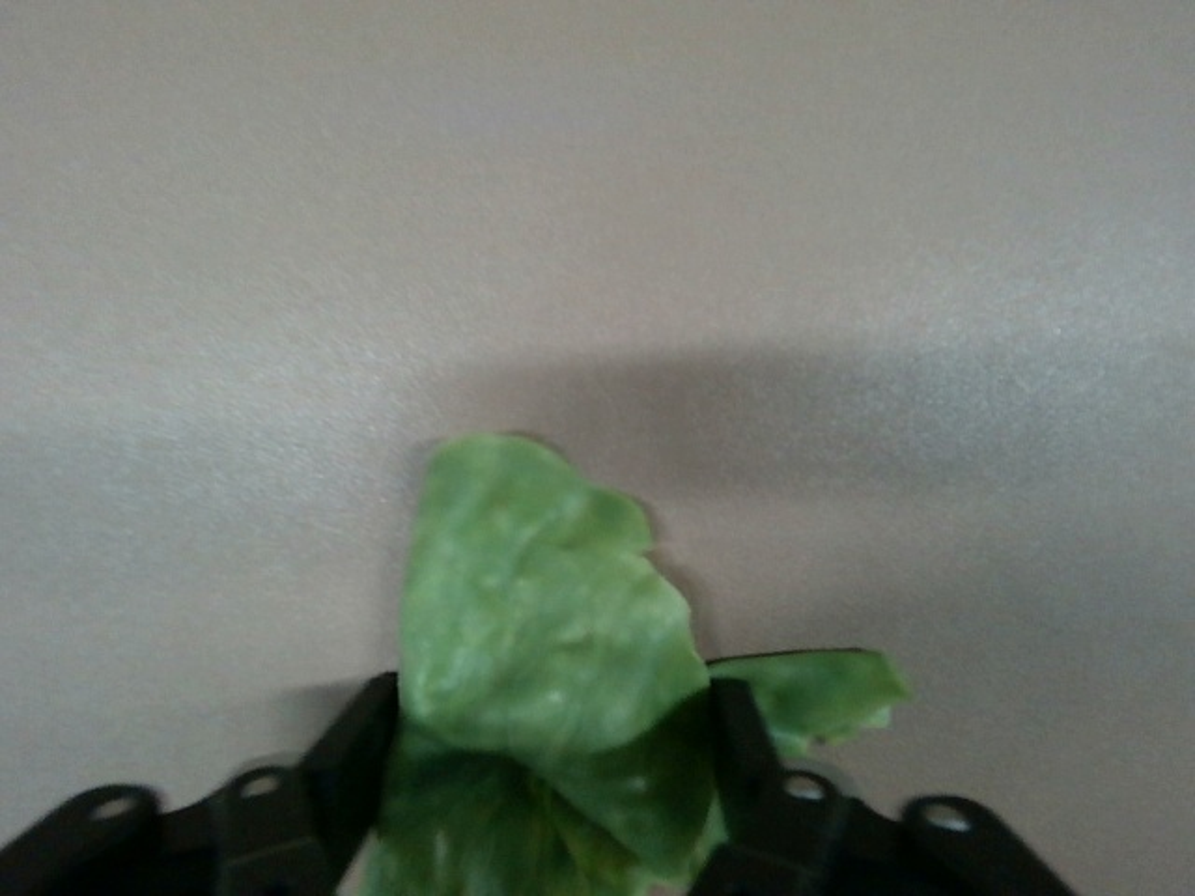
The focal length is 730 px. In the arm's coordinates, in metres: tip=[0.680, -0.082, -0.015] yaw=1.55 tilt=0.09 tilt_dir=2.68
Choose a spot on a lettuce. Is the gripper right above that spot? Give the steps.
Lettuce: at (553, 770)
Going straight down, the gripper lands at: (558, 729)
Error right in the picture ≈ 0.001 m
Error up in the picture ≈ 0.007 m (as if seen from straight overhead; perspective puts the point's pixel below the landing spot)
Picture right, in the arm's axes = (cos(yaw), sin(yaw)) = (cos(1.55), sin(1.55)) = (0.021, 1.000)
Picture up, in the arm's axes = (-sin(yaw), cos(yaw)) = (-1.000, 0.021)
Move = error right · picture right + error up · picture up = 0.001 · (0.021, 1.000) + 0.007 · (-1.000, 0.021) = (-0.007, 0.001) m
New position = tip + move = (0.680, -0.082) + (-0.007, 0.001) = (0.673, -0.081) m
Distance to move = √((-0.007)² + 0.001²) = 0.007 m
Lined up (within 0.02 m)? 0.007 < 0.02, so yes
